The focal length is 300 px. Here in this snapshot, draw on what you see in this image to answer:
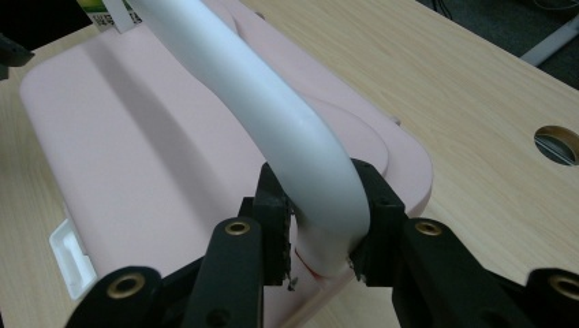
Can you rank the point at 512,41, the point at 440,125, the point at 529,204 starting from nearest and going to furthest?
the point at 529,204
the point at 440,125
the point at 512,41

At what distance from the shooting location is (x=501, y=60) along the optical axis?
367 mm

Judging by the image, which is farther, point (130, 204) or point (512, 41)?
point (512, 41)

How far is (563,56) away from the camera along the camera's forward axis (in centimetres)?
121.4

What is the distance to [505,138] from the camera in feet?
1.025

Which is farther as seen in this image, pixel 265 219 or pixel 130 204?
pixel 130 204

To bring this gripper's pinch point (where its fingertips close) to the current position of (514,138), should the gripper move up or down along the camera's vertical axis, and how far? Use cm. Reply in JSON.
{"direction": "up", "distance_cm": 3.6}

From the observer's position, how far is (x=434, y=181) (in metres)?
0.293

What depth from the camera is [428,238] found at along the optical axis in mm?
67

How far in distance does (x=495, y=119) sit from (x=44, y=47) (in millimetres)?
608

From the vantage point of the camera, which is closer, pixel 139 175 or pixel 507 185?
pixel 139 175

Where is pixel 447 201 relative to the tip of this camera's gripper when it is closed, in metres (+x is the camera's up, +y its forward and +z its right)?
(-0.027, 0.170, 0.143)

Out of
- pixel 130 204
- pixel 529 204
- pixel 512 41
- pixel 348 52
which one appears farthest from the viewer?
pixel 512 41

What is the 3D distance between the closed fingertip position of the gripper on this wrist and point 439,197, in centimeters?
22.1

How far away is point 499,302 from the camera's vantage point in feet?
0.162

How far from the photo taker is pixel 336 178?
70 mm

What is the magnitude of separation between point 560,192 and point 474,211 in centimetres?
8.7

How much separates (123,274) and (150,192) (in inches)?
3.34

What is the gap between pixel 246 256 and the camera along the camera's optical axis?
2.44 inches

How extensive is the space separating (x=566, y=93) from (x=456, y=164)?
171mm

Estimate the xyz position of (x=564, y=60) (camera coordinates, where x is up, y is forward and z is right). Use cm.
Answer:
(42.3, 120.3, 112.7)

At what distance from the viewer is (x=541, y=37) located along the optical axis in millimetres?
1275

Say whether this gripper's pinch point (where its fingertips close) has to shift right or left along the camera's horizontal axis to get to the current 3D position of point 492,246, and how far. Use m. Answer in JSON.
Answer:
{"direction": "right", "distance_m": 0.171}

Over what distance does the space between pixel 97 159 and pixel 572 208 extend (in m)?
0.384

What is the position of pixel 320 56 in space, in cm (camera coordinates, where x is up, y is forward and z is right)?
(14.1, 38.5, 4.2)

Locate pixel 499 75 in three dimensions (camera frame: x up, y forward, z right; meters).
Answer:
(0.107, 0.355, 0.254)

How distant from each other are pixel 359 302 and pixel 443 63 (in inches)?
11.92
